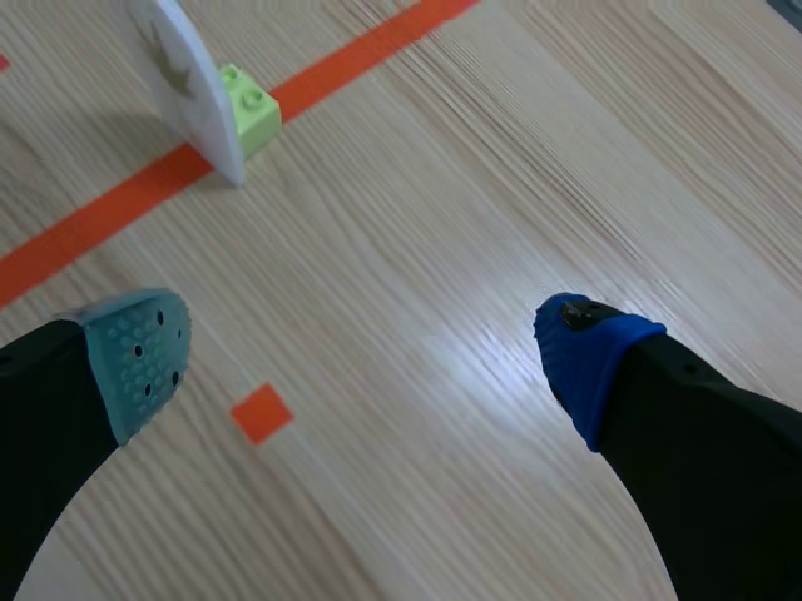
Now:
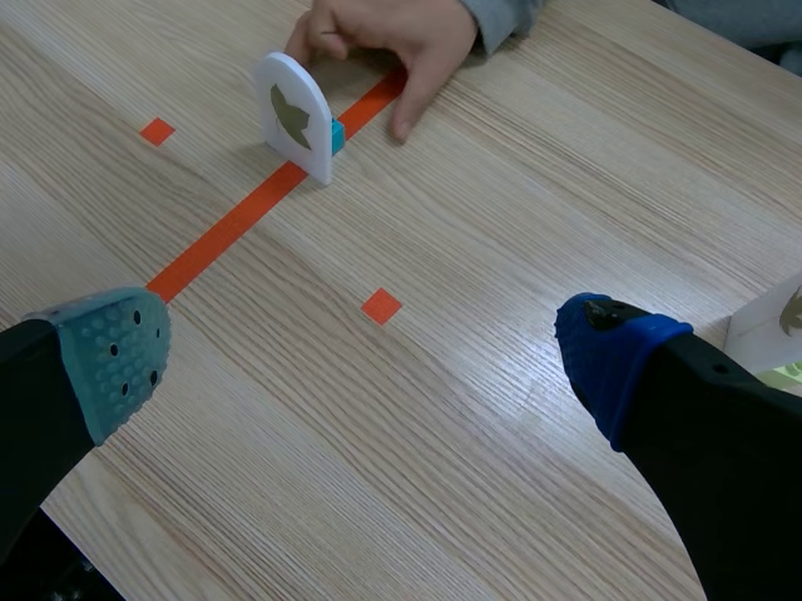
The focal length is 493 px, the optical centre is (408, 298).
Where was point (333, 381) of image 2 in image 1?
[161, 525]
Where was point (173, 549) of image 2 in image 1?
out of view
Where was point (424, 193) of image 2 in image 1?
[367, 237]
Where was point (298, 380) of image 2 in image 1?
[107, 514]
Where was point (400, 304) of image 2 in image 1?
[290, 416]
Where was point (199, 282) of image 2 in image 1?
out of view
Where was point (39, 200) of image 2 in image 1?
out of view
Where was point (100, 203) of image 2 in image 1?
out of view
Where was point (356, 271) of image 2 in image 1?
[236, 348]
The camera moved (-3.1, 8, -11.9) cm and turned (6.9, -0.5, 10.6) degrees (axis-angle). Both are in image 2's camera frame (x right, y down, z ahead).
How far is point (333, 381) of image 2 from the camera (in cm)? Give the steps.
Match in image 1: (161, 525)
Lens distortion: small
Without the rotation = (161, 525) rotated by (-6.9, 0.5, -10.6) degrees = (203, 646)
Shift in y = 646 - 381 = 265 px
Pixels from centre = 646 - 298 = 348 px
Depth = (focal length * move down - pixels from centre * move ahead) / shift = (493 * 8 - 348 * (-11.9)) / 265 = (3944 - (-4141.2)) / 265 = 8085.2 / 265 = 30.5 cm
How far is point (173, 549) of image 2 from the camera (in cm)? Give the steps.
Match in image 1: out of view, so can't triangulate
Estimated depth ~ 26.1 cm
